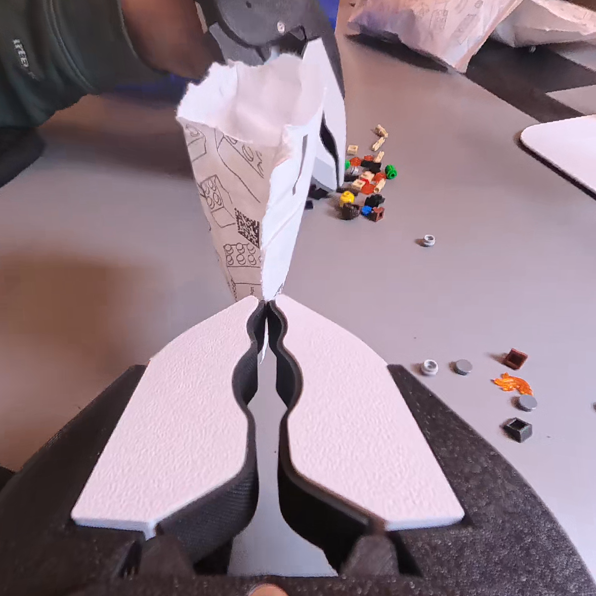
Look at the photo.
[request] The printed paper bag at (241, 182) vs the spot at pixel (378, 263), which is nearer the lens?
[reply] printed paper bag at (241, 182)
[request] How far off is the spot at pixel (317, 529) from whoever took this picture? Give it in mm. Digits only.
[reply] 69
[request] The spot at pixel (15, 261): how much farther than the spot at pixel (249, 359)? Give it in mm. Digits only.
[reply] 163
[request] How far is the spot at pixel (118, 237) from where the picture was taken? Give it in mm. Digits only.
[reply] 280
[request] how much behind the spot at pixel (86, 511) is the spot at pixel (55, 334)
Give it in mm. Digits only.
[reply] 158
